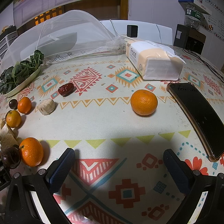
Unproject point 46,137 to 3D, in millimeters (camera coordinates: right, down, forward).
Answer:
(-95, 35, 127)

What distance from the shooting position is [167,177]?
88mm

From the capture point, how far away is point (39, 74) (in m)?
0.27

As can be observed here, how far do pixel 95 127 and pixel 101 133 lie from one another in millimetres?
12

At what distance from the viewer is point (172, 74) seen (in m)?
0.18

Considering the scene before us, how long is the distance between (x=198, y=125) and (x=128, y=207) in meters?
0.14

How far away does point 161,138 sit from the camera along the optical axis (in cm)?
11.8

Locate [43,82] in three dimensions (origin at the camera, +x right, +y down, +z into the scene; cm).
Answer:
(-18.0, -7.9, 22.7)

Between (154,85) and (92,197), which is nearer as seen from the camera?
(92,197)

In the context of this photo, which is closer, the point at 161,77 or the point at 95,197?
the point at 95,197

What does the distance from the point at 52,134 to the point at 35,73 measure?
244 mm

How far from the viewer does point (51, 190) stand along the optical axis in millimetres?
52

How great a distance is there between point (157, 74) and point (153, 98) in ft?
0.29

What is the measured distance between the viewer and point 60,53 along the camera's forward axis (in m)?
0.29

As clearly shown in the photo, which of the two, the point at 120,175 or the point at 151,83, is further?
the point at 151,83

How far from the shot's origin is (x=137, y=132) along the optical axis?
0.416 feet

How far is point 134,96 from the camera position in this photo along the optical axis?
134 mm
